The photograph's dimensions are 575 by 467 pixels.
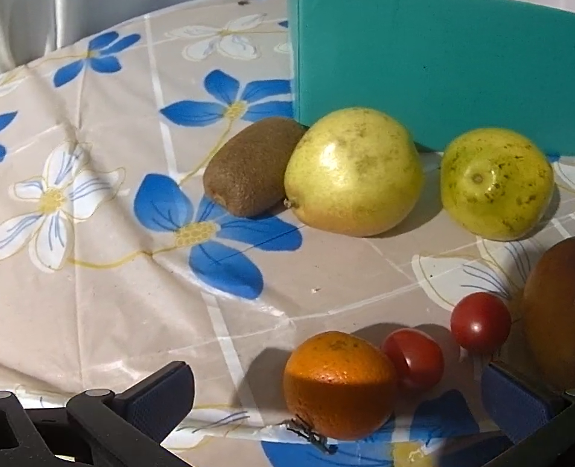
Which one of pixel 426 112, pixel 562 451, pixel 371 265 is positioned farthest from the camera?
pixel 426 112

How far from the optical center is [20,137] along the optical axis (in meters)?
0.314

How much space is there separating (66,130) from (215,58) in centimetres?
14.5

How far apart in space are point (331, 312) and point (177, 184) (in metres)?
0.125

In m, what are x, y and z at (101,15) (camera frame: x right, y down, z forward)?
(-0.213, -0.244, 0.434)

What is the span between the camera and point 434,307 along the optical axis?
0.203m

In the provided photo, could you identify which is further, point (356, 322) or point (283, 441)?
point (356, 322)

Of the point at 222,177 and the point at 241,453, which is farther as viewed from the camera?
the point at 222,177

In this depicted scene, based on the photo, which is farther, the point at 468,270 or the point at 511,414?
the point at 468,270

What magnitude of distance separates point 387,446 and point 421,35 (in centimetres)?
20.0

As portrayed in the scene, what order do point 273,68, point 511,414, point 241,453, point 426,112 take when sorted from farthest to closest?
point 273,68 > point 426,112 > point 241,453 > point 511,414

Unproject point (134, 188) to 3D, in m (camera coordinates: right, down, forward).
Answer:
(-0.094, -0.028, 0.267)

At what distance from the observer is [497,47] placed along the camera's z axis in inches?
8.56

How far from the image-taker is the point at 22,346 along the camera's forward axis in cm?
19.6

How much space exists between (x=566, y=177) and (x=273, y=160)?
19.8 centimetres

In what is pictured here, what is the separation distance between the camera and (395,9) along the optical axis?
205 millimetres

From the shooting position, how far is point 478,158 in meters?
0.194

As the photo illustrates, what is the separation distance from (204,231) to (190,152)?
0.070 m

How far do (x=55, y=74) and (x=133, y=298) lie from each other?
0.298 m

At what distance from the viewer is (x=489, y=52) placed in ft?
0.723

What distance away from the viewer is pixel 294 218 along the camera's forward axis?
243 mm

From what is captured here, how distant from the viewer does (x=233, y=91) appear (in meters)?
0.334

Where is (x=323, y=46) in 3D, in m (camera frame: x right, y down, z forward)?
(0.017, -0.099, 0.224)
